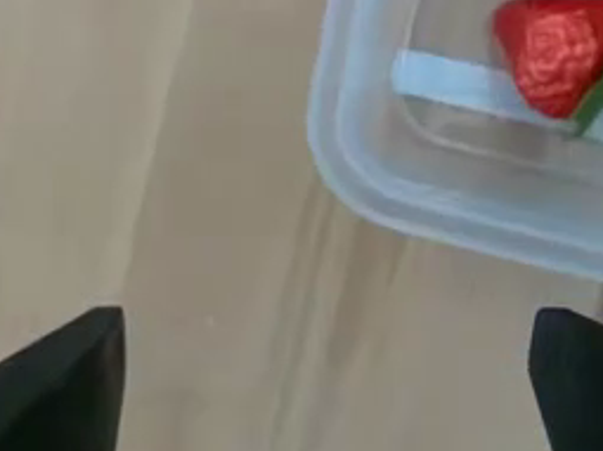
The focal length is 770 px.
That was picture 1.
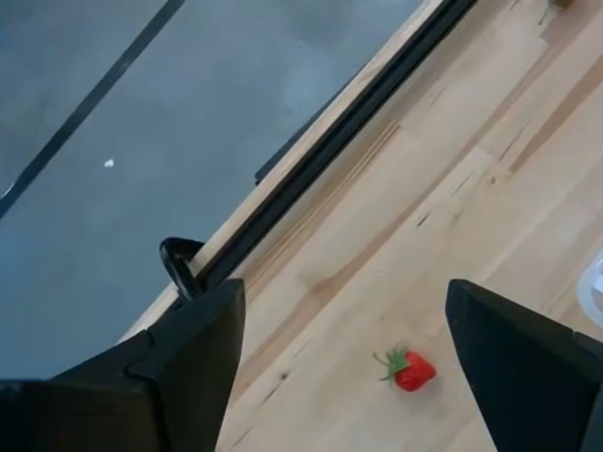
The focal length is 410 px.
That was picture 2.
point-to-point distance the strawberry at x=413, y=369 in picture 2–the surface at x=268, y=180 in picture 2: 22.7 centimetres
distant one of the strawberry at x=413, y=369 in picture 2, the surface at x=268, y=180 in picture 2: The surface at x=268, y=180 in picture 2
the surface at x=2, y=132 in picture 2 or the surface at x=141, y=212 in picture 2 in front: The surface at x=141, y=212 in picture 2
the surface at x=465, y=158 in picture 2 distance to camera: 37.6 centimetres
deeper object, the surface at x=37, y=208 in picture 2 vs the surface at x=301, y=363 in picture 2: The surface at x=37, y=208 in picture 2
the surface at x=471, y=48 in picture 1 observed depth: 21.5 centimetres
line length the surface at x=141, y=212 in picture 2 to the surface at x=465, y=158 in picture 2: 135.2 centimetres
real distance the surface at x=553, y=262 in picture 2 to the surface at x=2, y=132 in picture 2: 214.3 centimetres
